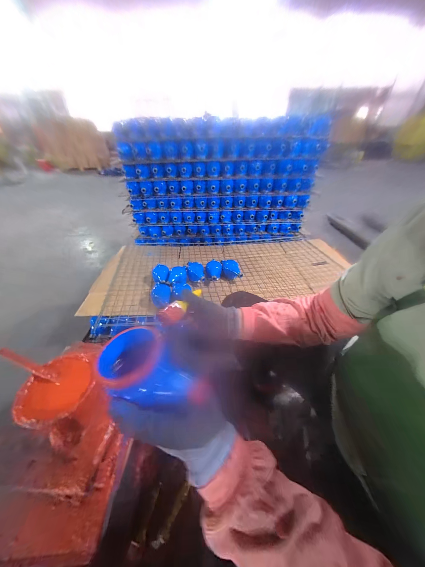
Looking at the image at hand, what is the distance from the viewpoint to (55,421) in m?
0.316

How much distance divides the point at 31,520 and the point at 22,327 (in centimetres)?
108.6

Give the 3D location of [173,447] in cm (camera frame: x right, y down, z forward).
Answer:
(-4.1, 17.1, 19.3)

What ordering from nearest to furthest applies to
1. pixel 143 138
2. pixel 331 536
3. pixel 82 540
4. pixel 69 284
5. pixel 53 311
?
pixel 331 536 < pixel 82 540 < pixel 143 138 < pixel 53 311 < pixel 69 284

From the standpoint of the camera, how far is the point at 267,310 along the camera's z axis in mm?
392

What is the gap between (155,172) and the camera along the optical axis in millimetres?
1053

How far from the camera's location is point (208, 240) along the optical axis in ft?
4.317

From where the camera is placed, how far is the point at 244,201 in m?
1.125

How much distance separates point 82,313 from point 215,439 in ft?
2.450

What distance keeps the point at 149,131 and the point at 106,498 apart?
1276 millimetres

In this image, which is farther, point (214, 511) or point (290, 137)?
point (290, 137)

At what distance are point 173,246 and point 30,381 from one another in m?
0.960

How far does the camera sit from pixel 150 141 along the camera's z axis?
978mm

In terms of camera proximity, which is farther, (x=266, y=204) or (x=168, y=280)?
(x=266, y=204)

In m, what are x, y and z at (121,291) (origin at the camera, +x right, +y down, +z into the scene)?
(-0.421, 0.038, 0.858)

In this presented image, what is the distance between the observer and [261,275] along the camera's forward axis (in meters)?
0.968

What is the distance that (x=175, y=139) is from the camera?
0.961m

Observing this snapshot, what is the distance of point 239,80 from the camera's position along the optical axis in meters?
0.712

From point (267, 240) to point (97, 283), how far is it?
1.051 metres

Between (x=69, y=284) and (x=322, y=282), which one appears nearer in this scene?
(x=322, y=282)

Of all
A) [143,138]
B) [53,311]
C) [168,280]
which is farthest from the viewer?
[53,311]

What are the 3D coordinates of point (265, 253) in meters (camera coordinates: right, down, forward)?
(0.326, -0.183, 1.129)

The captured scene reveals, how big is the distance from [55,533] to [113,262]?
98.9 cm
